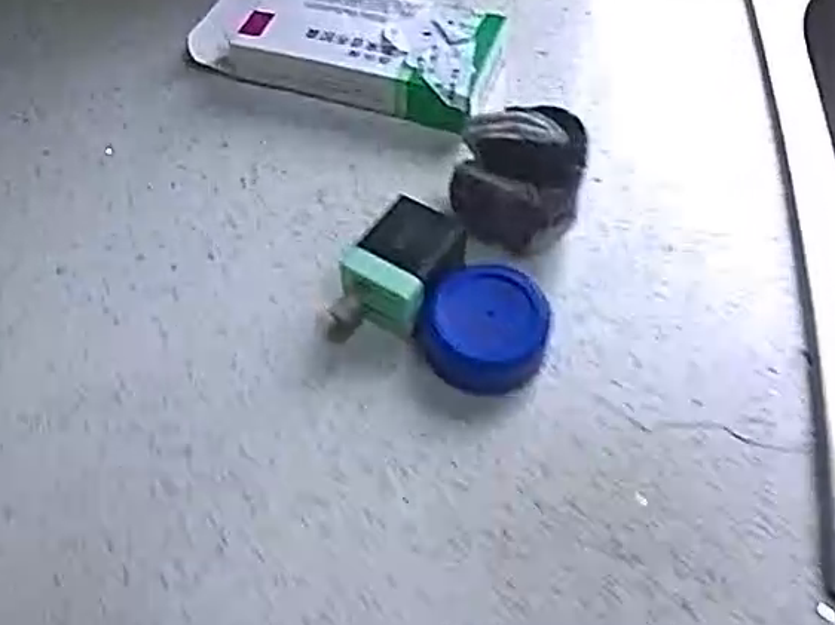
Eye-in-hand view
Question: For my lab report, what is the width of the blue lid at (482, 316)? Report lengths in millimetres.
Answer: Close to 44 millimeters.

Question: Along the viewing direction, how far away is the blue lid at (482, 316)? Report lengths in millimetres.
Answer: It's 315 millimeters away.

